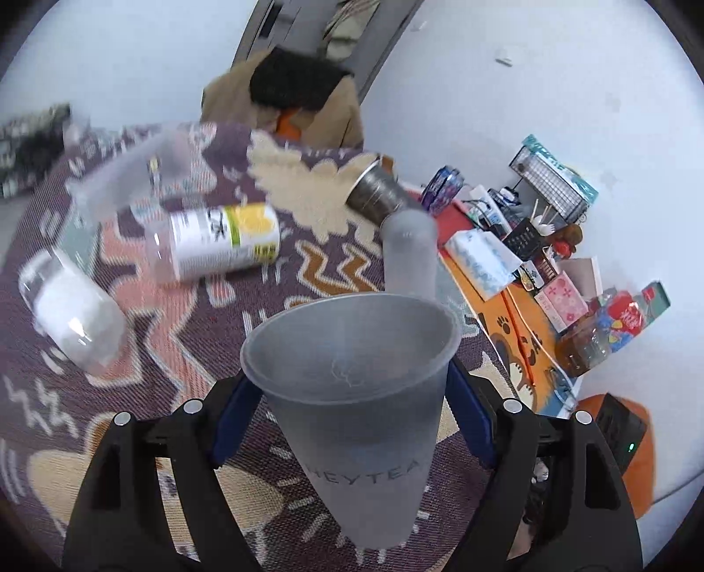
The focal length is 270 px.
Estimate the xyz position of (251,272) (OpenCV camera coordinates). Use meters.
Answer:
(-0.108, -0.011, 0.279)

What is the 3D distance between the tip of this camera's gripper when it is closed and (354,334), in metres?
0.013

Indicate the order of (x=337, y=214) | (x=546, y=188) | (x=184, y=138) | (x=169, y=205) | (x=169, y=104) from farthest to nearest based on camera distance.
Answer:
(x=169, y=104) → (x=546, y=188) → (x=337, y=214) → (x=169, y=205) → (x=184, y=138)

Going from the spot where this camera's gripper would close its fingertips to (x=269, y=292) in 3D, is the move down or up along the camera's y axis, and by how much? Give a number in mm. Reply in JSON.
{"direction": "up", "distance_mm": 24}

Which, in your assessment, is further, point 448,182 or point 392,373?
point 448,182

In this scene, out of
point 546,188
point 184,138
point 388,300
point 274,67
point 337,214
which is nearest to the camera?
point 388,300

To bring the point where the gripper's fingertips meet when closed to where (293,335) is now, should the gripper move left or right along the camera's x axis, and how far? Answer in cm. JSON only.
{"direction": "left", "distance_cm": 2.8}

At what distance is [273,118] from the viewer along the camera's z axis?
78.1 cm

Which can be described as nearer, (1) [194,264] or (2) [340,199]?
(1) [194,264]

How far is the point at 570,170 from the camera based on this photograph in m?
0.614

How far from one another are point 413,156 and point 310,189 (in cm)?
105.8

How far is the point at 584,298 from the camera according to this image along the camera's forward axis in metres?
0.528

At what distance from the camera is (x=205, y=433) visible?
0.216ft

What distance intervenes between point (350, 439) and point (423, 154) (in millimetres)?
1378

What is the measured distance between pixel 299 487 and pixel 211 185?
383 millimetres

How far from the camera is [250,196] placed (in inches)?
14.00

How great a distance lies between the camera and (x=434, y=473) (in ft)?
0.718

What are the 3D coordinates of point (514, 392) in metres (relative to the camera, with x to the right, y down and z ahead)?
(0.245, 0.167, 0.330)

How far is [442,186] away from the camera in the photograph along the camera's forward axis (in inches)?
21.06

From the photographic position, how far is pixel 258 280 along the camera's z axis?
27.7 cm

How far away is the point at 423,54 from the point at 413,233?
1.447 metres

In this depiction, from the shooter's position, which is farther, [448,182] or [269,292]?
[448,182]

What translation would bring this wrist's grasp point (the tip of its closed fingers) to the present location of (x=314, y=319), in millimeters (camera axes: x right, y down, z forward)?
(-19, -16, 4)

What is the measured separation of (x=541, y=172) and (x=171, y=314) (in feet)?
2.988

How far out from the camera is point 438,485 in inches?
8.30

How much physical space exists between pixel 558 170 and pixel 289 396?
0.883 metres

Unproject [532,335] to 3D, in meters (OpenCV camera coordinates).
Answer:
(0.397, 0.116, 0.492)
